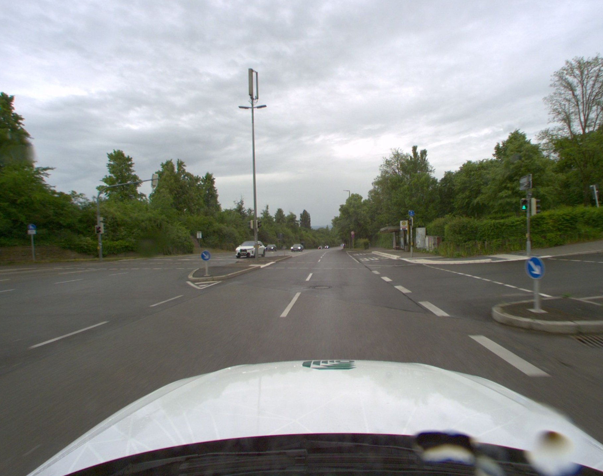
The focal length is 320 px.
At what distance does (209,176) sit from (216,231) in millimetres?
33606

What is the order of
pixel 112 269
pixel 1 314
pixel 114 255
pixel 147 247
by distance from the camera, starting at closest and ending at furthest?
pixel 1 314 → pixel 112 269 → pixel 114 255 → pixel 147 247

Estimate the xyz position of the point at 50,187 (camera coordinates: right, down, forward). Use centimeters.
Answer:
(-2105, -427, 2879)

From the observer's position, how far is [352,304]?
307 inches

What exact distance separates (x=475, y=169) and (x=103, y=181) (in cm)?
5412

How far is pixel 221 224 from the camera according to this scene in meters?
52.8

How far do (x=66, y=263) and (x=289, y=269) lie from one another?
1732cm

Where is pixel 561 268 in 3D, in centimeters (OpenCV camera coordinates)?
(955, 110, 1102)

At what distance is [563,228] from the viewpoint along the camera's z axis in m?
17.2

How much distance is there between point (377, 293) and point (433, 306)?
229 cm

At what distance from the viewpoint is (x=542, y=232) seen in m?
17.5

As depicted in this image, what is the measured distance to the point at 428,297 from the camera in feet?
27.1

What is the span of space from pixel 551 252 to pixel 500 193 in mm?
5657

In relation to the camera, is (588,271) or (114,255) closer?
(588,271)

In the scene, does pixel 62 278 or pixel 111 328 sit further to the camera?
pixel 62 278

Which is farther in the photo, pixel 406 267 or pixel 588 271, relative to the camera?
pixel 406 267

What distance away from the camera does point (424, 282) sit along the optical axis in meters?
10.8

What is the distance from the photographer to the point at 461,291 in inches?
344

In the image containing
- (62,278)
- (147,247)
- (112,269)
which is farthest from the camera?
(147,247)

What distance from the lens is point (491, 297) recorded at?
7.68m

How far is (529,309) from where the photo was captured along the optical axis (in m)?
5.74

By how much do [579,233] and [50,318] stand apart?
75.4 ft

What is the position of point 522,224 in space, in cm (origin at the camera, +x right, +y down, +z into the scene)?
(1287, -77, 1768)
